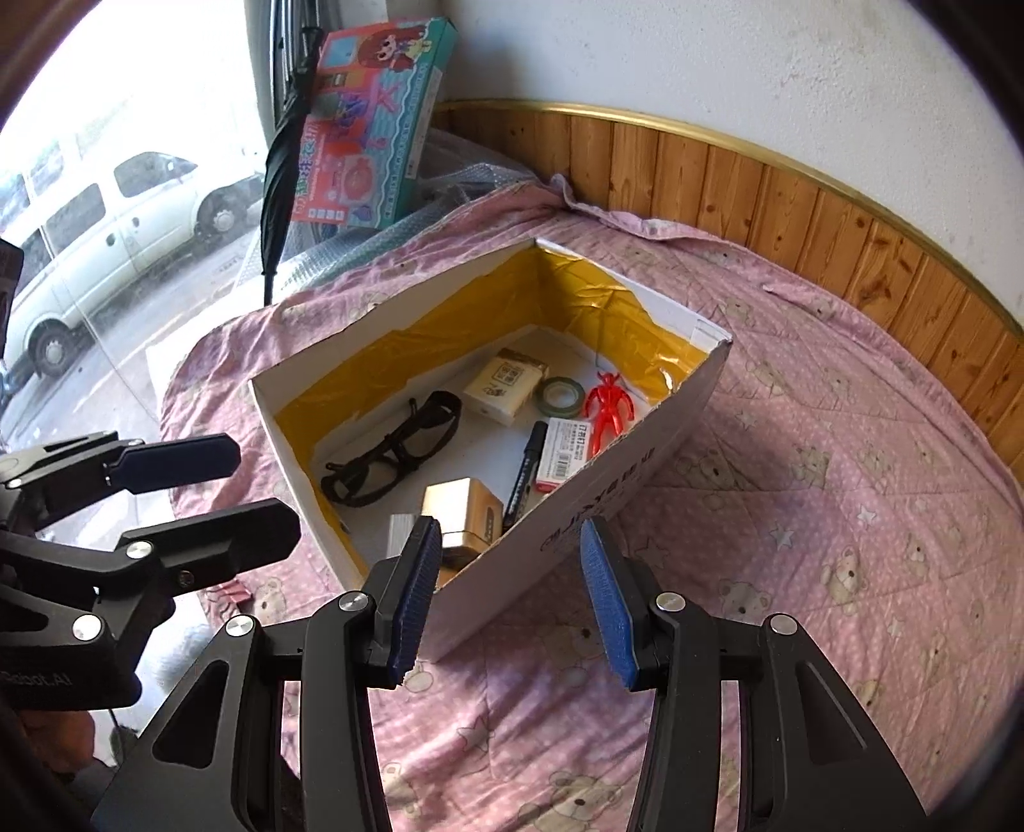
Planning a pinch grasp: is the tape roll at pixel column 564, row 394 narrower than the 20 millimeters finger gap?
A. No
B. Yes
A. No
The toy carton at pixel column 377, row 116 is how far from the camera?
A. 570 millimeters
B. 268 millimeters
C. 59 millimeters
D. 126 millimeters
A. 570 millimeters
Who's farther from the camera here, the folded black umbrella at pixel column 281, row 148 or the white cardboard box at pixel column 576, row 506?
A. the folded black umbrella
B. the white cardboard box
A. the folded black umbrella
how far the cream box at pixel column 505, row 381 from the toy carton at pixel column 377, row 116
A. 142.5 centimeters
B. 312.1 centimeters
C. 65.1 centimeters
C. 65.1 centimeters
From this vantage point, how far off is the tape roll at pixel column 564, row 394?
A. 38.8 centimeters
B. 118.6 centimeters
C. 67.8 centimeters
A. 38.8 centimeters
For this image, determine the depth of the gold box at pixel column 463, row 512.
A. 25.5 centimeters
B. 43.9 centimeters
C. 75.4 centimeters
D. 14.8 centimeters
A. 25.5 centimeters
